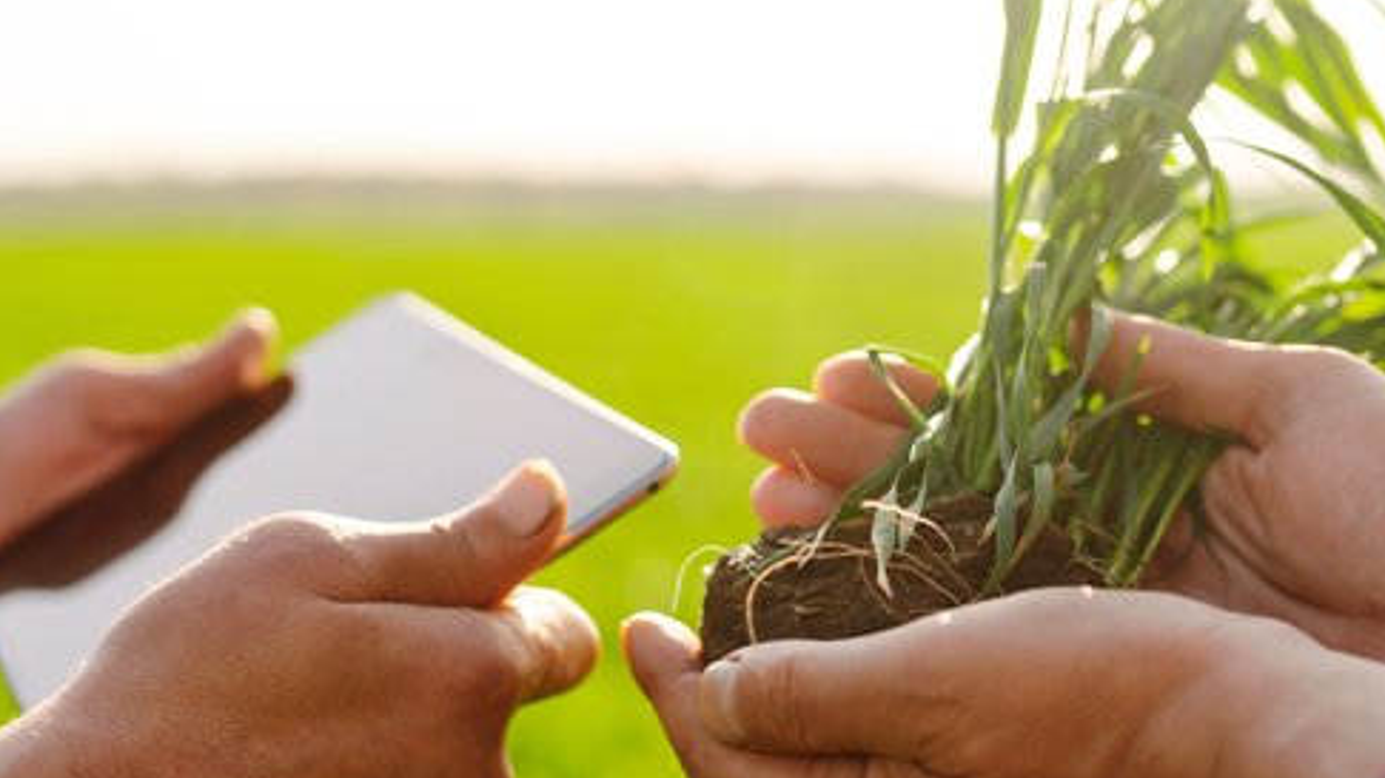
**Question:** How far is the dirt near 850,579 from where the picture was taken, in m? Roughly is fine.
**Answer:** I'd say 0.72m.

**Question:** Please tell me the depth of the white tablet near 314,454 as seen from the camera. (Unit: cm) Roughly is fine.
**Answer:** Estimated at 89cm.

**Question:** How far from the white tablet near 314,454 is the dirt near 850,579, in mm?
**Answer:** It comes to 249mm.

